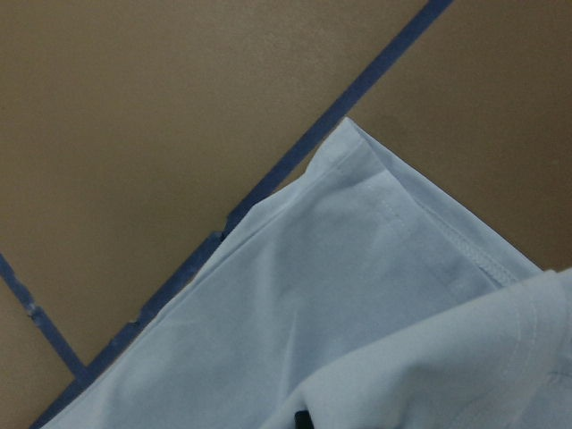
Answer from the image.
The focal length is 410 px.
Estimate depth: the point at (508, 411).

approx. 7.3 in

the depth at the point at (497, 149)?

approx. 8.4 in

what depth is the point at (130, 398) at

approx. 9.5 in

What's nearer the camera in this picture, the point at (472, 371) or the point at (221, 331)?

the point at (472, 371)

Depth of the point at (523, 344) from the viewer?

approx. 6.9 in

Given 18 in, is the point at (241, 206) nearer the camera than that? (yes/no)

yes

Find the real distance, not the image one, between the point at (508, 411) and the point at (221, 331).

approx. 5.8 in

